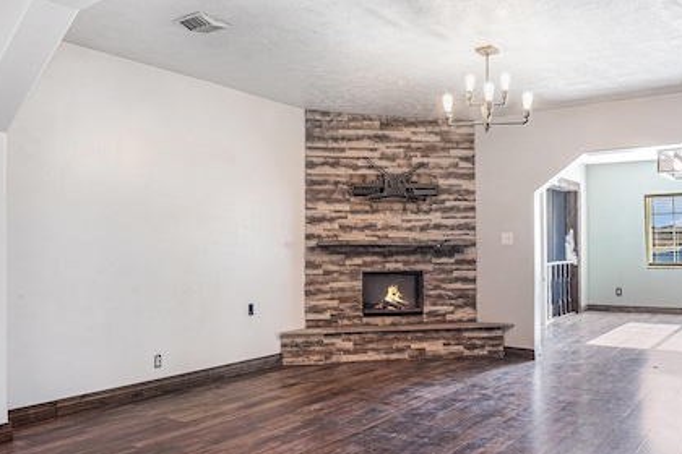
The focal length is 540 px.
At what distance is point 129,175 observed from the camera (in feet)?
15.5

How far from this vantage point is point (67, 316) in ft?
14.1

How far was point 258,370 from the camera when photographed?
5.61 m

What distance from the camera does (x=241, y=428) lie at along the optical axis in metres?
3.77

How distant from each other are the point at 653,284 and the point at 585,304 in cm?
125

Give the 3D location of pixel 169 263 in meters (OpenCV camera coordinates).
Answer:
(-1.48, 0.33, 4.96)

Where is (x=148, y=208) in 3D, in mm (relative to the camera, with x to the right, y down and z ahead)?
(-1608, -154, 4823)

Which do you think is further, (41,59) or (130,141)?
(130,141)

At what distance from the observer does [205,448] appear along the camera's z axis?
135 inches

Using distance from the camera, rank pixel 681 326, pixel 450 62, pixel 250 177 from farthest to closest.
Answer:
pixel 681 326, pixel 250 177, pixel 450 62

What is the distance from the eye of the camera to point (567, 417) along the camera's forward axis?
3.70 meters

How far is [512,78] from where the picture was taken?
4.77m

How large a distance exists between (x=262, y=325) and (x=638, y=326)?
575 cm

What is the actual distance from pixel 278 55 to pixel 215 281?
219 centimetres

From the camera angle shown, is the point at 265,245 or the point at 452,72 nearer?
the point at 452,72

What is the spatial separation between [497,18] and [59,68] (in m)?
3.22

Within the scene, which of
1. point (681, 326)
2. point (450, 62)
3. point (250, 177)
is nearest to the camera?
point (450, 62)

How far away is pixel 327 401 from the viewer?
436 centimetres

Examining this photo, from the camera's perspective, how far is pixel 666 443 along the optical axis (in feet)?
10.2

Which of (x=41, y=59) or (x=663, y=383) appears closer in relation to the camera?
(x=41, y=59)

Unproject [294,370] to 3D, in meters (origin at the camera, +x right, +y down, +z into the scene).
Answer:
(-0.45, 1.47, 5.59)

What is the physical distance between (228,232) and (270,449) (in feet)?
8.49

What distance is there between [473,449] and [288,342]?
3018 mm
